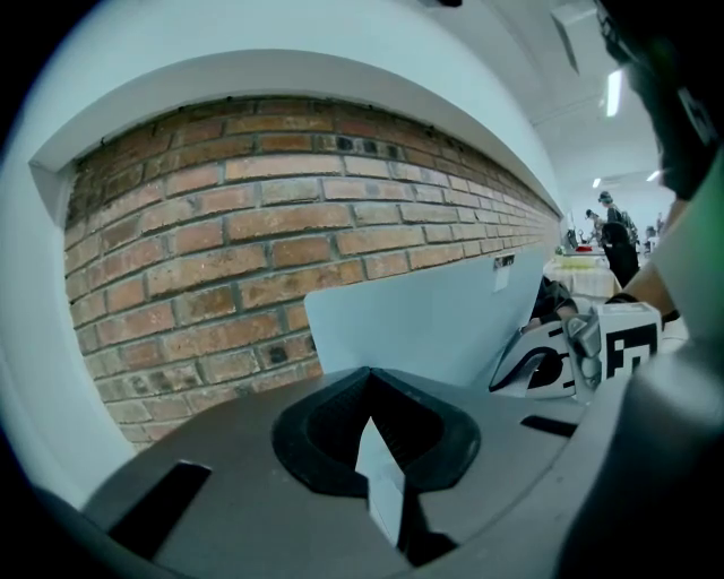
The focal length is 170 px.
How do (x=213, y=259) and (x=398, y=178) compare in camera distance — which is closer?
(x=213, y=259)

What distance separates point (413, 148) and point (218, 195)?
49.3 centimetres

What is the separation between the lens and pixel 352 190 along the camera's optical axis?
33.0cm

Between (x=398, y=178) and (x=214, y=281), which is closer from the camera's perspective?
(x=214, y=281)

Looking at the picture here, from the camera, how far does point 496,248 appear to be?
23.94 inches

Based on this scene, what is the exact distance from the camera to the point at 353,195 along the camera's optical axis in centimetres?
33.2

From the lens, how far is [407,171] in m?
0.392

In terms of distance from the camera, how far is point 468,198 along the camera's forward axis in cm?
51.5

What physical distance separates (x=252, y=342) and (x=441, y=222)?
0.539 metres

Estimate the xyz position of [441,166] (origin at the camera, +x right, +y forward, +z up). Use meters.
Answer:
(0.246, 0.451, 0.390)

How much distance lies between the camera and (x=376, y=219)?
0.358 m

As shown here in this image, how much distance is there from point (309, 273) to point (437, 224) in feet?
1.205

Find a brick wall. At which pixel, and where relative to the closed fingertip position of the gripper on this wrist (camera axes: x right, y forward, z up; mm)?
[225,249], offset (-241, 127, 119)

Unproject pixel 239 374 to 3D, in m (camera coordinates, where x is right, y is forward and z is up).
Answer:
(-0.227, 0.248, -0.156)

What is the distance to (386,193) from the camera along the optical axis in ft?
1.204

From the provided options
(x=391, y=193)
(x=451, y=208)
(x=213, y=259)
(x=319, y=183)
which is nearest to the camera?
(x=213, y=259)

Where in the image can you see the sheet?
(424,316)

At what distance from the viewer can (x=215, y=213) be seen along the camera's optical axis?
223mm

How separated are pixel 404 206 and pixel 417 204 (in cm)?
4.9
